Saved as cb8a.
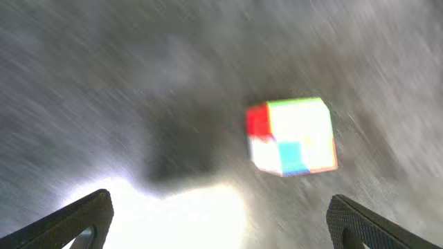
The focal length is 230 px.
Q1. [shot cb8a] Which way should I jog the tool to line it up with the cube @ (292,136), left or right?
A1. Right, judging by the image.

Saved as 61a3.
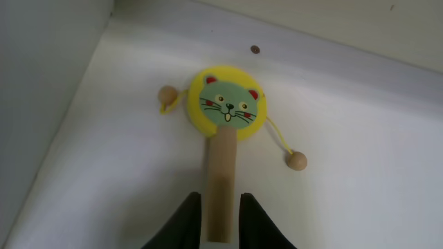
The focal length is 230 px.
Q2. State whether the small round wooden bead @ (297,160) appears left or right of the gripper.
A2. Right.

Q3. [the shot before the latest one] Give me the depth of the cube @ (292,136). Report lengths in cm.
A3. Roughly 17.8 cm.

